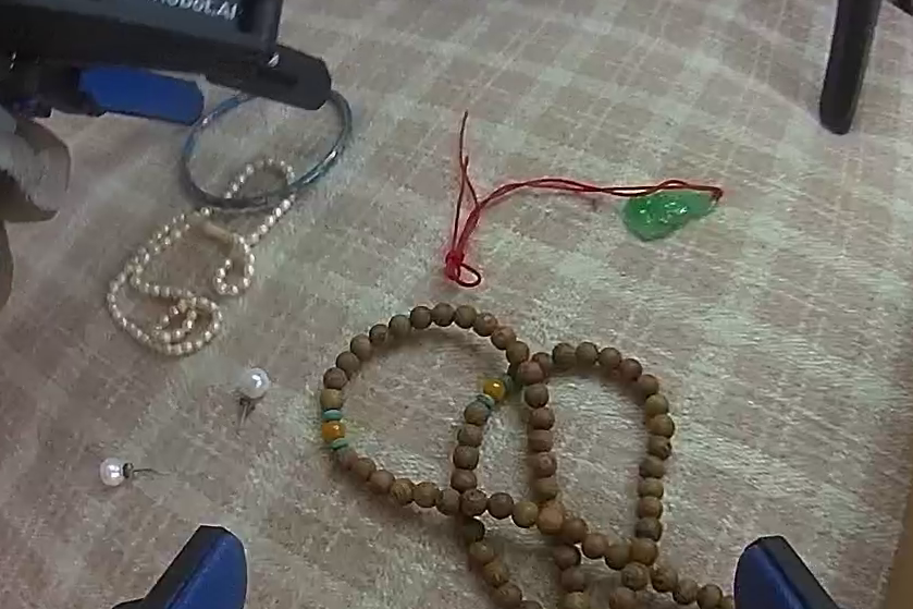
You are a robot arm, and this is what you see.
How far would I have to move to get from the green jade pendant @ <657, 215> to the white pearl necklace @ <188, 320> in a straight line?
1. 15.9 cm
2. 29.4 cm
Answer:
1
